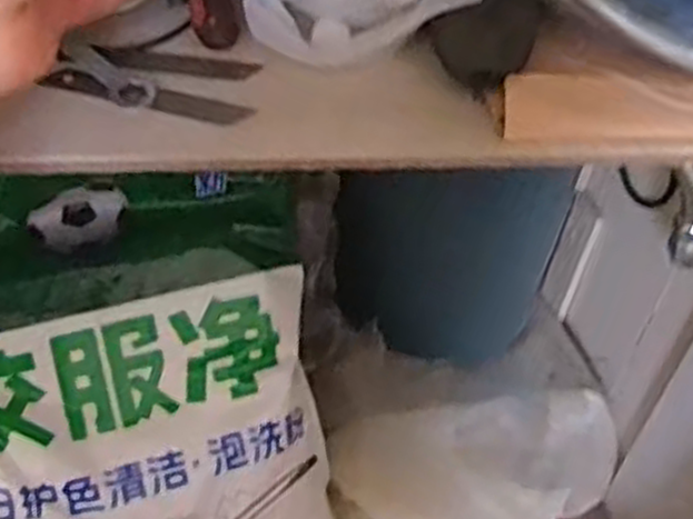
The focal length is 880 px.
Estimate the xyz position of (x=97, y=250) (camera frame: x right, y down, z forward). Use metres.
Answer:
(-0.185, -0.007, 0.645)

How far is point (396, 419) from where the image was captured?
2.575 ft

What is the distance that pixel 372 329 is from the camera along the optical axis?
796 millimetres

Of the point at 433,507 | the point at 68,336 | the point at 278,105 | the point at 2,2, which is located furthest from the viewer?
the point at 433,507

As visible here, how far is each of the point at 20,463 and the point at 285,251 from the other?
0.250 metres

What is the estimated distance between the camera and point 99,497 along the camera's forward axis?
0.620m

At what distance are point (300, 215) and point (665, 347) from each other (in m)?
0.321

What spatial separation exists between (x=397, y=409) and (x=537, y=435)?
126 mm

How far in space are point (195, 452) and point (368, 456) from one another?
182 mm

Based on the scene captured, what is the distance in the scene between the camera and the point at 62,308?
25.02 inches

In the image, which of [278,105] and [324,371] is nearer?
[278,105]

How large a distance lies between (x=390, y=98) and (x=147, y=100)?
0.374 ft

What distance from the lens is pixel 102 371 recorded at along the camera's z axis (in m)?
0.639

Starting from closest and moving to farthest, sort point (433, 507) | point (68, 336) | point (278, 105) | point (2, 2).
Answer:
point (2, 2)
point (278, 105)
point (68, 336)
point (433, 507)

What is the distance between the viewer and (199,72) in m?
0.408

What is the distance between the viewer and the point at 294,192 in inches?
27.96

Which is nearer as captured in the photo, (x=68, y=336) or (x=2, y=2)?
(x=2, y=2)

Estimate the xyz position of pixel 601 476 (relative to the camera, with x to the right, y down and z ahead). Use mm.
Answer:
(233, 199, 821)

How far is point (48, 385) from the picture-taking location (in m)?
0.625

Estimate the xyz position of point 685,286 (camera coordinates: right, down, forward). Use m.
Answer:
(0.267, 0.021, 0.704)

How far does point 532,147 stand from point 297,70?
11.8 cm

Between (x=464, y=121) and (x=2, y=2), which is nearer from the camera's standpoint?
(x=2, y=2)

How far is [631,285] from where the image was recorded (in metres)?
0.799
